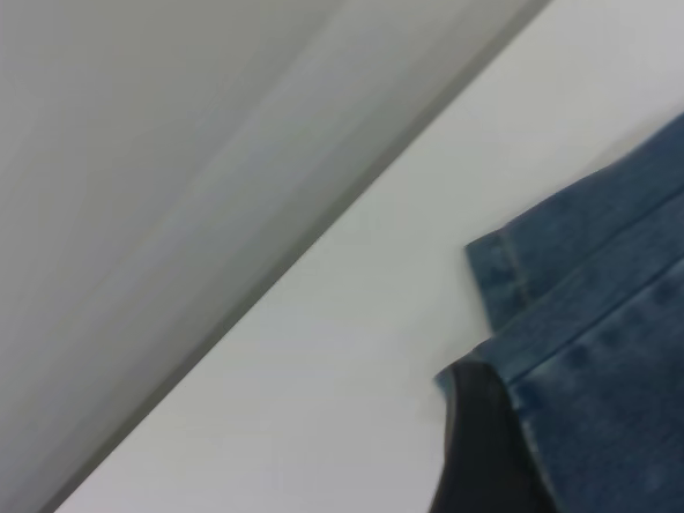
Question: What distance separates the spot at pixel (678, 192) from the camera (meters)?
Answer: 0.260 meters

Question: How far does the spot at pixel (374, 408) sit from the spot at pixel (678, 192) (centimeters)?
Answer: 14.5 centimeters

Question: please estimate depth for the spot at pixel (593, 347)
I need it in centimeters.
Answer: 25.9 centimeters

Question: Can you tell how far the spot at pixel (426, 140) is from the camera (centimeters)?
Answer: 31.6 centimeters

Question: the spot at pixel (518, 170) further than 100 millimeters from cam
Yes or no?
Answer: Yes

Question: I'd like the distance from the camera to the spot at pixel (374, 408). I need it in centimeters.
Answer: 29.9 centimeters

